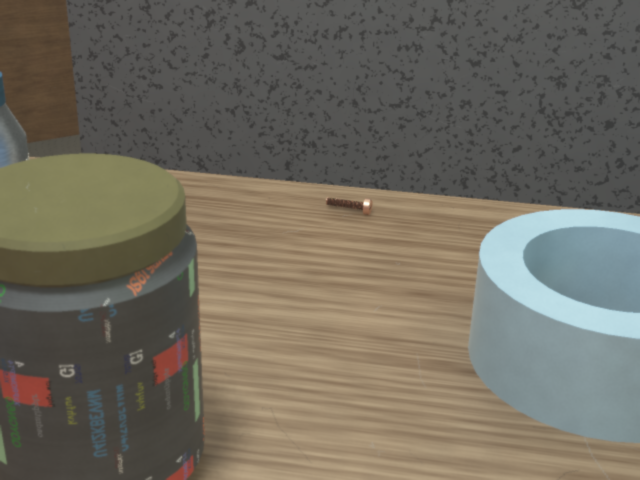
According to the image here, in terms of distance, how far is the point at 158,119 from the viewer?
93.9 centimetres

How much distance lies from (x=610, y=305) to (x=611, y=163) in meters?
0.482

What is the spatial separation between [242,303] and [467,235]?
14.5 cm

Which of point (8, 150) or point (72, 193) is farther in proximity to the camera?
point (8, 150)

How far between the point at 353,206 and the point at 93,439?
0.275 meters

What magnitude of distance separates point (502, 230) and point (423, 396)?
86 mm

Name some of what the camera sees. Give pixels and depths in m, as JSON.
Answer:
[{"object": "bolt", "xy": [351, 204], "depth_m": 0.530}]

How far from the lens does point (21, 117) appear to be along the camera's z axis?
3.037 meters

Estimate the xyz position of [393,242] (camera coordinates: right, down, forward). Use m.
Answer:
(0.041, 0.001, 0.500)

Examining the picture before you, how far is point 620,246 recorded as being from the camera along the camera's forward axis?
0.416m

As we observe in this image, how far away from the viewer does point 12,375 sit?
0.275 metres

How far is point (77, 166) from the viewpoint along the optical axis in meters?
0.307

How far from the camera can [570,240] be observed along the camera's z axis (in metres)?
0.417

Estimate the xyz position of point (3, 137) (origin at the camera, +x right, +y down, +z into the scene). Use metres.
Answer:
(-0.148, -0.048, 0.421)

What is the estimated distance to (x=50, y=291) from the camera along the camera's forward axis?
0.264 meters

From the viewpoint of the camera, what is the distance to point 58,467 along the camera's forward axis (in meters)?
0.288

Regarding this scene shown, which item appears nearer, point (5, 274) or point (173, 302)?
point (5, 274)

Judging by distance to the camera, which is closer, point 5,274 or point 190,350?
point 5,274
